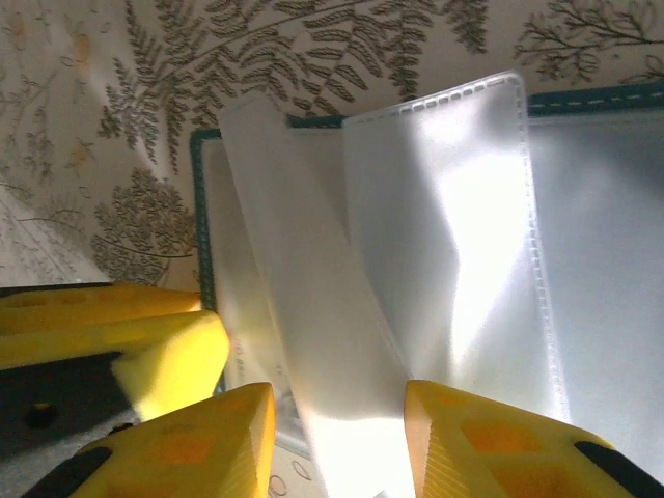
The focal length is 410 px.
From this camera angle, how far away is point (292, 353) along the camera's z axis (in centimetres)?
11.4

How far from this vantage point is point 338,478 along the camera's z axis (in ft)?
0.37

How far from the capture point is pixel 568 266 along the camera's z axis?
0.09m

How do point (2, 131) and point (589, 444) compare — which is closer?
point (589, 444)

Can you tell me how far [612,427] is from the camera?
0.09 m

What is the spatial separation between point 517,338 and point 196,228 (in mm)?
109

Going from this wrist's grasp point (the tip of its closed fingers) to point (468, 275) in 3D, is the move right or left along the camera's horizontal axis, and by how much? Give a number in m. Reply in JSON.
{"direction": "right", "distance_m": 0.030}

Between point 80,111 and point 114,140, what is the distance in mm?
28

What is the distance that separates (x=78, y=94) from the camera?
176mm

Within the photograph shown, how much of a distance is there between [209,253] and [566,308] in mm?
109

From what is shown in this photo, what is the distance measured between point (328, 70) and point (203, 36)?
52 millimetres

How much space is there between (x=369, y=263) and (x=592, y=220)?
5.2 cm

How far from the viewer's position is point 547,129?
8.6 centimetres

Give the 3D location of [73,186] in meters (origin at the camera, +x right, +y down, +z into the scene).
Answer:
(-0.122, -0.029, 0.187)

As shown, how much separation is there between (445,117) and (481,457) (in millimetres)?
70

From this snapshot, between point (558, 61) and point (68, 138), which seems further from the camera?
point (68, 138)

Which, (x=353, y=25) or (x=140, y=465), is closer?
(x=140, y=465)

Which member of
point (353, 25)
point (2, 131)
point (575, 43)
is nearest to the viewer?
point (575, 43)

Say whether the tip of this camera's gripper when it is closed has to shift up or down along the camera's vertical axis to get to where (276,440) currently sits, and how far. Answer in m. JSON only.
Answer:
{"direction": "down", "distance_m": 0.030}

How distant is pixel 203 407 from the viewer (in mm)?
78

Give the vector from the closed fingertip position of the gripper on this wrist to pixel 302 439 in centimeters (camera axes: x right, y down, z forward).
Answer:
(-1.2, 2.6, 3.8)

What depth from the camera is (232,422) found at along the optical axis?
7.2 centimetres

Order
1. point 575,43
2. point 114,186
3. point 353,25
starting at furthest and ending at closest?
point 114,186, point 353,25, point 575,43

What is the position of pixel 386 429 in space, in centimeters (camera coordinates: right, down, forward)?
(1.4, 4.9, 10.9)

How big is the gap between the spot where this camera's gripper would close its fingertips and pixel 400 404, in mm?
21

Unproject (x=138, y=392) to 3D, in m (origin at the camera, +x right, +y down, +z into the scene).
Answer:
(-0.046, 0.034, 0.094)

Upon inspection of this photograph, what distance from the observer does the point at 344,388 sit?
0.362 ft
